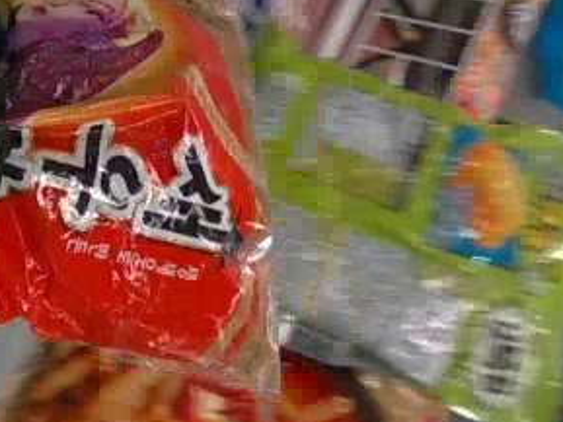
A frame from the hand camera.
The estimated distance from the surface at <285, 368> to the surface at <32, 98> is 9.9 inches.
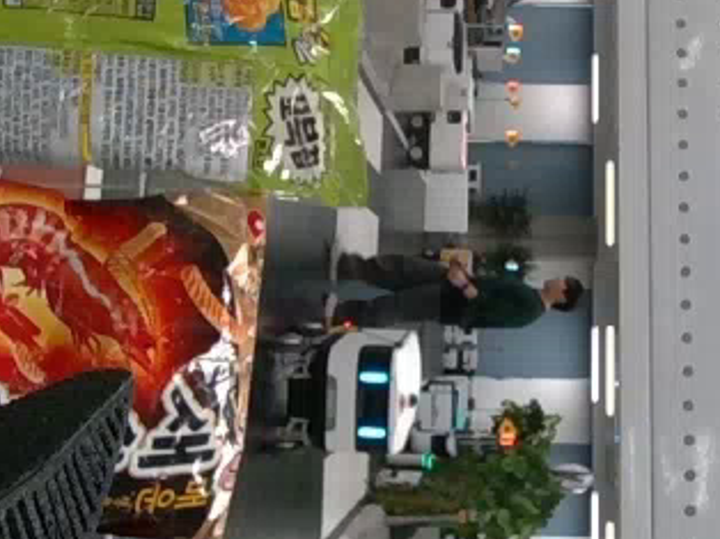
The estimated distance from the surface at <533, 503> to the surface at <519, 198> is 108.0 inches.
